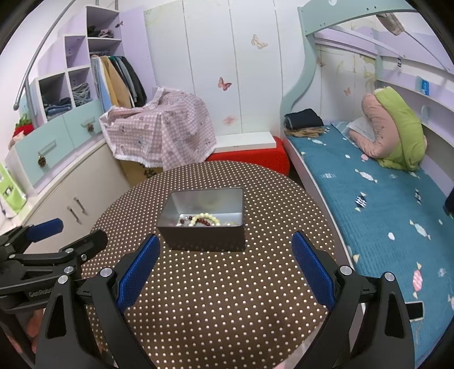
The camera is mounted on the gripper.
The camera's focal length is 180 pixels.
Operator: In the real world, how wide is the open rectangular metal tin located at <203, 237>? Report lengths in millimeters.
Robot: 118 millimeters
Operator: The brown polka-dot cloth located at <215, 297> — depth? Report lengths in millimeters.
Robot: 228 millimeters
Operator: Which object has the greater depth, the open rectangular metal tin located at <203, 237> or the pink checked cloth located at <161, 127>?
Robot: The pink checked cloth
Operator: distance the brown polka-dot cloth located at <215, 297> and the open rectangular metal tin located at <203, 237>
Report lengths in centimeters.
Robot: 10.0 centimeters
